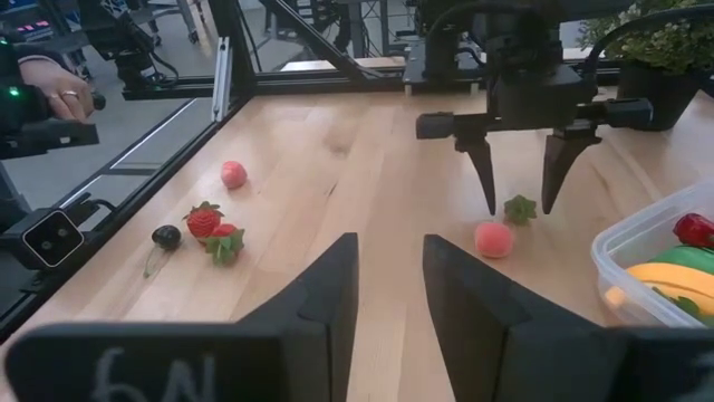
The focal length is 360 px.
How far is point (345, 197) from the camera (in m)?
0.407
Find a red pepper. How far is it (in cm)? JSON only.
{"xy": [695, 227], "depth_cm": 26.3}
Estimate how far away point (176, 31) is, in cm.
500.6
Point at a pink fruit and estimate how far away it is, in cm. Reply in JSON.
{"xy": [494, 235], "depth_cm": 30.5}
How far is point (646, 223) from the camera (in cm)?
26.5
